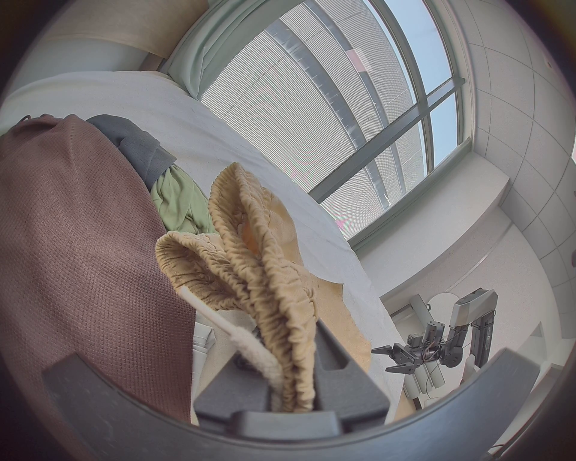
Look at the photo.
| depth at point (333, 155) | 4.5 ft |
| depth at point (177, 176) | 0.6 ft |
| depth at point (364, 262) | 6.6 ft |
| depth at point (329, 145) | 4.2 ft |
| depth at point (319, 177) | 4.9 ft |
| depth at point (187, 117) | 1.3 ft |
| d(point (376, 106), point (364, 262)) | 6.1 ft |
